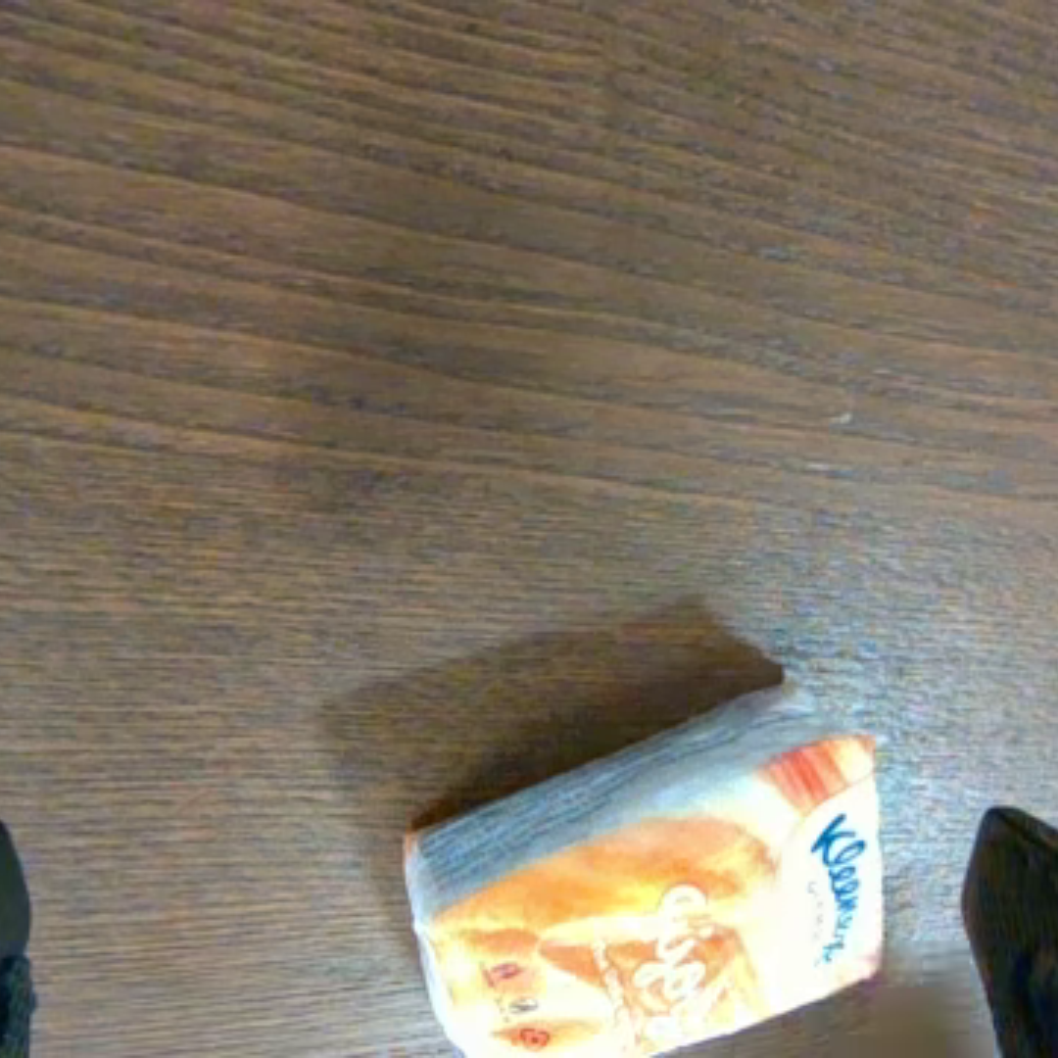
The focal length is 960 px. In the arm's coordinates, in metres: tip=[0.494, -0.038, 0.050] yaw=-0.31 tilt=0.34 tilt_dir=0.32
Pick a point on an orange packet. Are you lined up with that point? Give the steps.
Orange packet: at (662, 894)
Spot straight below the gripper: (390, 656)
Error right in the picture ≈ 0.036 m
Error up in the picture ≈ -0.031 m
Picture right, in the arm's axes = (cos(yaw), sin(yaw)) = (cos(-0.31), sin(-0.31)) = (0.952, -0.305)
Picture up, in the arm's axes = (-sin(yaw), cos(yaw)) = (0.305, 0.952)
Move = error right × picture right + error up × picture up = 0.036 × (0.952, -0.305) + (-0.031) × (0.305, 0.952) = (0.025, -0.040) m
Target = tip + move = (0.494, -0.038) + (0.025, -0.040) = (0.519, -0.078) m
Length of the move = √(0.025² + (-0.040)²) = 0.047 m
Lined up (within 0.02 m)? 0.047 ≥ 0.02, so no
